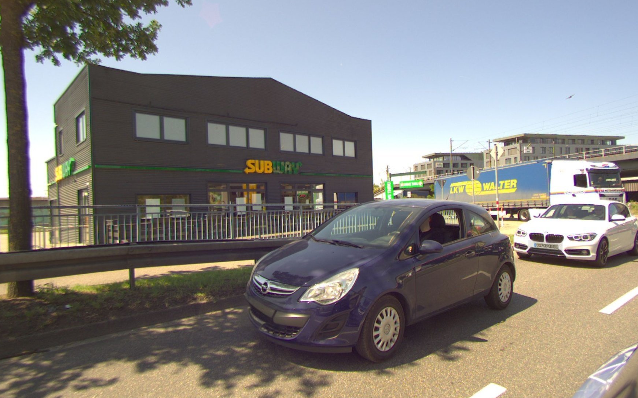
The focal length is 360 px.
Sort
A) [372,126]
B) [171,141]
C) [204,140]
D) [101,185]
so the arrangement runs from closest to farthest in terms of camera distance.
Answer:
[101,185], [171,141], [204,140], [372,126]

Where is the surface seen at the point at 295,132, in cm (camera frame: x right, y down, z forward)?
(-140, -376, 2143)

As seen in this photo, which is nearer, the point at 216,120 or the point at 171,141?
the point at 171,141

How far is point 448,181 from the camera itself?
35.4 m

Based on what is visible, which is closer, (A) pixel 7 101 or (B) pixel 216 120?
(A) pixel 7 101

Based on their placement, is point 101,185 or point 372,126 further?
point 372,126

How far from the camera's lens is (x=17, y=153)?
4.26 meters

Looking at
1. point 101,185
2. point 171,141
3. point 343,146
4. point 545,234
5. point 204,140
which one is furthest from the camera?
point 343,146

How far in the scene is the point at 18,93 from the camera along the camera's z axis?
4.26m

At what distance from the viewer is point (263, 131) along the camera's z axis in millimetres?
19831

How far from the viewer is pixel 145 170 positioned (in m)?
15.3

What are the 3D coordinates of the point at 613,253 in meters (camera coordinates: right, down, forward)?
(6.64, 1.19, 8.40)

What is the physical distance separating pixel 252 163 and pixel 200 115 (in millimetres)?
3505

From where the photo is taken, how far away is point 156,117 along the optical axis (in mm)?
15870

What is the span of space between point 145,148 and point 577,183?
2432 centimetres

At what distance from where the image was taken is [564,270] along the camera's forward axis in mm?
7561

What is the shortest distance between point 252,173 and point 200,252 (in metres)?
14.0

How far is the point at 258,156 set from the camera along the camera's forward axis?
19442 millimetres

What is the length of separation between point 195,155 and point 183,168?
0.87m

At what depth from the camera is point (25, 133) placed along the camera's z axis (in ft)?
14.2

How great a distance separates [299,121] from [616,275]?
17.0m

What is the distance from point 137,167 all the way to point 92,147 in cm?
178

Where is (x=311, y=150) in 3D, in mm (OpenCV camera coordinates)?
(-432, -2884, 22327)
